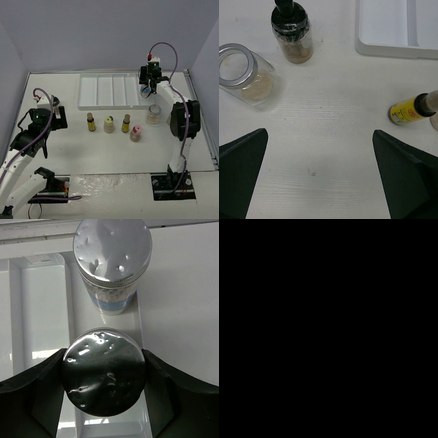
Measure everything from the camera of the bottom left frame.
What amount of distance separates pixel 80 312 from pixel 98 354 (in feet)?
0.550

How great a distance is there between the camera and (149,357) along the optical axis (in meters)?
0.122

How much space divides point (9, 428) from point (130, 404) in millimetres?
72

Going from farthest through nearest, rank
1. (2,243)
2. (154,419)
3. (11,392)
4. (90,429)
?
(2,243) > (90,429) > (154,419) > (11,392)

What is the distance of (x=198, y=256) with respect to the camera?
28.5 cm

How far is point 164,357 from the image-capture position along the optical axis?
0.883ft

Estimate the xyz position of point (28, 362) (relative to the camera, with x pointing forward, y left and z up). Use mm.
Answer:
(262, 120, -51)

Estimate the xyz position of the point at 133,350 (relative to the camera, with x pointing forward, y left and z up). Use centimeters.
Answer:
(11.5, -1.5, -1.4)

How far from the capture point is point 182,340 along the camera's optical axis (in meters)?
0.272

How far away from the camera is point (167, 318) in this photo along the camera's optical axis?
0.275 metres

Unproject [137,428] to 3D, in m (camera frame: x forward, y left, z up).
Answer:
(0.257, -0.039, -0.143)

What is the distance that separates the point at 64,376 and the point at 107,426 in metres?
0.181

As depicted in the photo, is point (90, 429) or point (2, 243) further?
point (2, 243)

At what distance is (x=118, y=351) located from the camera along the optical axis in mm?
114

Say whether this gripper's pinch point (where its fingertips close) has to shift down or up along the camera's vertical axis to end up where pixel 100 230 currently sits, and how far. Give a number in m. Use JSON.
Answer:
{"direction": "up", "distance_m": 0.090}

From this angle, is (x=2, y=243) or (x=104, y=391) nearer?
(x=104, y=391)

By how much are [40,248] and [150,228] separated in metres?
0.185

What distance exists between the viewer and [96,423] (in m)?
0.257

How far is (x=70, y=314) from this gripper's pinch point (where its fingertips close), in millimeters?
134

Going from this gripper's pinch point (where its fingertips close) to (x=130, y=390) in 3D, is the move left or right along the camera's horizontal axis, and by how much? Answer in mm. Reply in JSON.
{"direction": "right", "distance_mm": 18}

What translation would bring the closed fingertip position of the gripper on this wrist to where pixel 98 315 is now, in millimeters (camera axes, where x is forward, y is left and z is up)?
(124, 12, 40)

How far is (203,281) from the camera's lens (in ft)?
0.922

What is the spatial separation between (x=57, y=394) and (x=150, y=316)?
19.6 centimetres

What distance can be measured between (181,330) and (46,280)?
0.724 feet

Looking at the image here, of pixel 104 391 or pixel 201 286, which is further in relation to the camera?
pixel 201 286

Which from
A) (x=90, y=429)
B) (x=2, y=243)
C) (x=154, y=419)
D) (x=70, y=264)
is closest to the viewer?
(x=154, y=419)

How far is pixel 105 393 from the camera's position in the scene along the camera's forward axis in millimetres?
113
